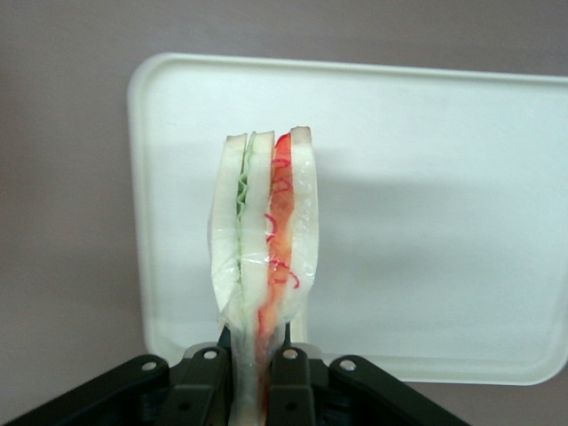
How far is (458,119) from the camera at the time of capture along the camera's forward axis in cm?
25.6

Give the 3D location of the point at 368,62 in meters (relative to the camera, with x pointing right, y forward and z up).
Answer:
(0.060, 0.250, 0.113)

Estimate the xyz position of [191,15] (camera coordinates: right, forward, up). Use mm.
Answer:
(-68, 243, 144)

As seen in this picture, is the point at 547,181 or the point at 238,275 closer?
the point at 238,275

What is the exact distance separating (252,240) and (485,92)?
0.733ft

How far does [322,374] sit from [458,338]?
9.82 inches

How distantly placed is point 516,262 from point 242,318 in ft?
0.86

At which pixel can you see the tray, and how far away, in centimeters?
[426, 205], 27.5 centimeters

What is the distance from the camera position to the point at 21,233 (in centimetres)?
28.7

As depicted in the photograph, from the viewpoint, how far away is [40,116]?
262mm

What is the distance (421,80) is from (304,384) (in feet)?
0.76

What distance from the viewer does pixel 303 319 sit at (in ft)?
0.48

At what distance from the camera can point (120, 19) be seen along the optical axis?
24.4 centimetres

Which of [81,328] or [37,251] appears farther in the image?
[81,328]

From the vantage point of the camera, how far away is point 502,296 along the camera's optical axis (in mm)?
296

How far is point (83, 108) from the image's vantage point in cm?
26.0

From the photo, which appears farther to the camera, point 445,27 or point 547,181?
point 547,181

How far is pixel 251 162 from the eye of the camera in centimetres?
14.7

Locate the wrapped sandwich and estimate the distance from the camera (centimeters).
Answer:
[264,248], 13.1 centimeters
